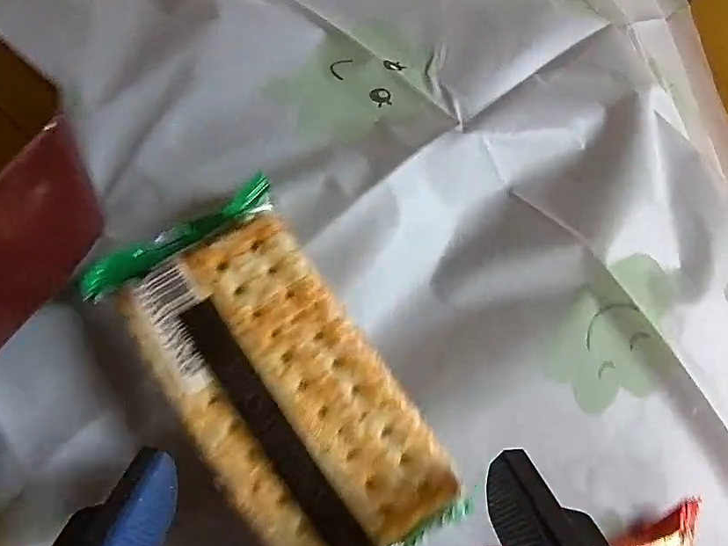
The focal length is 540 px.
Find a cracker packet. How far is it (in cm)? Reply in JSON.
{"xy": [322, 453], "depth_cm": 11.8}
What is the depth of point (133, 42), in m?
0.169
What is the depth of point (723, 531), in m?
0.142
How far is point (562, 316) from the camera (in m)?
0.155
